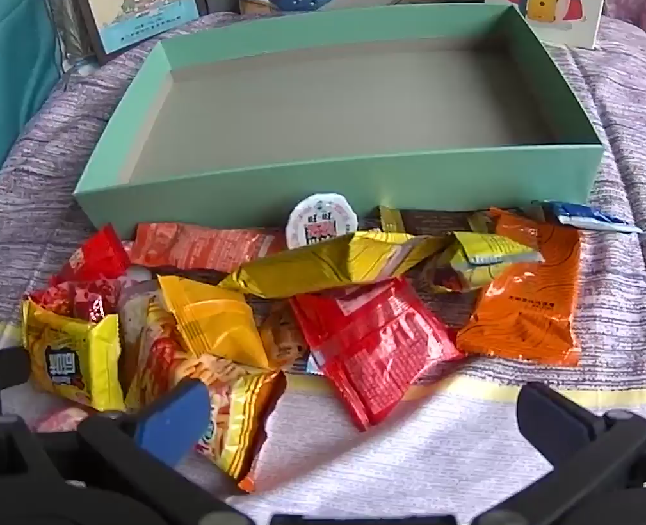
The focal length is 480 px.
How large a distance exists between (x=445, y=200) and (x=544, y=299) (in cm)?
10.4

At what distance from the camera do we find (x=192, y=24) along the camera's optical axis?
56.7cm

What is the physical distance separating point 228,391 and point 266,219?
0.15 meters

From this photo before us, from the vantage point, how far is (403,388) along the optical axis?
0.805ft

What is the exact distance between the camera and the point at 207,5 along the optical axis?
591mm

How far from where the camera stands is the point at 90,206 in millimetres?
327

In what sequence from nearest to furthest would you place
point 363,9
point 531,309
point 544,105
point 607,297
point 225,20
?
1. point 531,309
2. point 607,297
3. point 544,105
4. point 363,9
5. point 225,20

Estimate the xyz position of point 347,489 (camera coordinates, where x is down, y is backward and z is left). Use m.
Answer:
(0.116, -0.225, -0.011)

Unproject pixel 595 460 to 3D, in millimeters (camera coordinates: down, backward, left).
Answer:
(33, -64, -44)

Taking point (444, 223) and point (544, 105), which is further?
point (544, 105)

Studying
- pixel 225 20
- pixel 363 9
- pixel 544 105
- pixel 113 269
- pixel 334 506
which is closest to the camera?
pixel 334 506

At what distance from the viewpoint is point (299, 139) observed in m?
0.39

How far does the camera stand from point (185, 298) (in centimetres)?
24.8

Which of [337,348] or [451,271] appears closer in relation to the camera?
[451,271]

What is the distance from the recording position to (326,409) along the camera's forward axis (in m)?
0.26

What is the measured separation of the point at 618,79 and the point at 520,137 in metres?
0.18

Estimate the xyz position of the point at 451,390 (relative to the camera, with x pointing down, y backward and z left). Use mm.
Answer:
(69, -244, -69)

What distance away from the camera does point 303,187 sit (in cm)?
31.1

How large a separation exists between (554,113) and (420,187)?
15.2cm

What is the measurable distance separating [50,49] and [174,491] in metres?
0.72

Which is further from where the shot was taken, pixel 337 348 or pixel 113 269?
pixel 113 269

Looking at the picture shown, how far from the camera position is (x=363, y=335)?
0.25 meters

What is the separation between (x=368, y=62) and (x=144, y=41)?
0.34m
